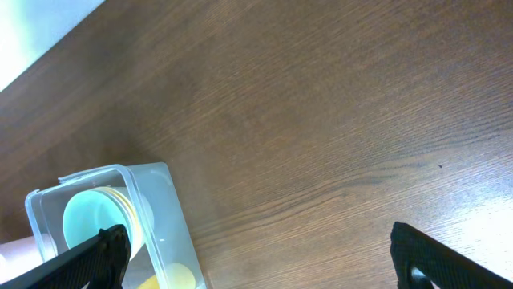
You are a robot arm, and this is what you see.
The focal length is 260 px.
Prompt: Is the container at (166, 251) inside 200 millimetres of the manipulator's finger tips?
(A) No
(B) Yes
Response: (A)

